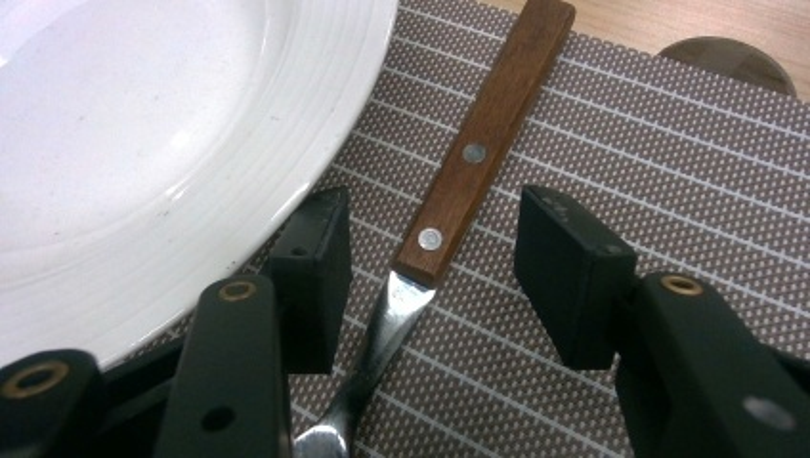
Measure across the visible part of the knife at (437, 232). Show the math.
True size: about 1.4 cm
Endpoints: (413, 220), (458, 244)
Size in pixels = sqrt((458 - 413)^2 + (244 - 220)^2) = 51 px
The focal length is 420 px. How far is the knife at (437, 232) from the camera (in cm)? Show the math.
Distance = focal length * true size / size in pixels = 420 * 1.4 / 51 = 11.5 cm
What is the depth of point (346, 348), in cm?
10.9
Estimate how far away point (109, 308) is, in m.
0.083
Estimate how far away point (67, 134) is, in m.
0.131
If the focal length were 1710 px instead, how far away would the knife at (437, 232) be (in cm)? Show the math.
Distance = focal length * true size / size in pixels = 1710 * 1.4 / 51 = 46.9 cm
